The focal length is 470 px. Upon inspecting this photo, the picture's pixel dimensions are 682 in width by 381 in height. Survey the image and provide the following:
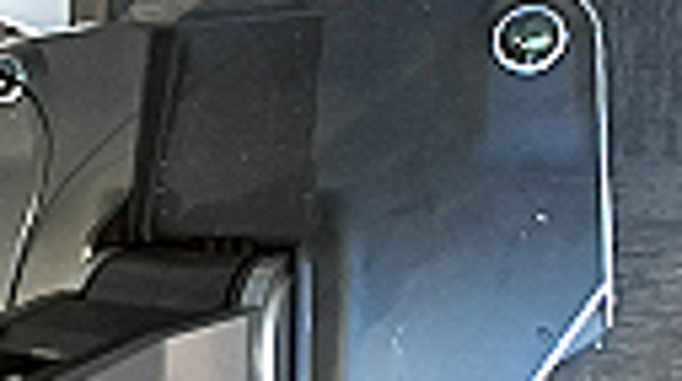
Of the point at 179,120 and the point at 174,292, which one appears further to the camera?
the point at 179,120

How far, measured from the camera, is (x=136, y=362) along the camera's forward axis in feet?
0.768

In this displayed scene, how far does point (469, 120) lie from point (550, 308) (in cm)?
16.6

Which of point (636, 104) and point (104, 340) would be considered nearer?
point (104, 340)

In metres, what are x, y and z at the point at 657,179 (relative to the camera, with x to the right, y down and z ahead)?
(0.415, -0.014, 0.642)

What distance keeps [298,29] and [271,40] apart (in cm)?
3.2

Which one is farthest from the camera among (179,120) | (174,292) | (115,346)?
(179,120)

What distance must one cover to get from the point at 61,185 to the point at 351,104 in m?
0.327

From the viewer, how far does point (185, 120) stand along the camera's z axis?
0.509 m

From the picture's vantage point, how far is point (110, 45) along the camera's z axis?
0.502 metres

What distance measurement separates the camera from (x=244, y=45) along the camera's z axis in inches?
20.39

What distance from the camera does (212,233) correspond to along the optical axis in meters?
0.472

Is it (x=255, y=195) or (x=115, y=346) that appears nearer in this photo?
(x=115, y=346)

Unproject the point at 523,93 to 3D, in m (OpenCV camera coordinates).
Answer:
(0.154, -0.082, 0.408)

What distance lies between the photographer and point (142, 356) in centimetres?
23.8

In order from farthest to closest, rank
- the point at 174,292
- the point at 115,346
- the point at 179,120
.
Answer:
the point at 179,120 → the point at 174,292 → the point at 115,346

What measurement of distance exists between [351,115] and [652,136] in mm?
449

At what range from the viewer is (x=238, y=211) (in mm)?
472

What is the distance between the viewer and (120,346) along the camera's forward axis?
0.237 metres

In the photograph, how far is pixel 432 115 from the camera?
0.421m

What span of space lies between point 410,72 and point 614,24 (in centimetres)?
39.4

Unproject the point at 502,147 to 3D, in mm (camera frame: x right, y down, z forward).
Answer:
(135, -36, 406)
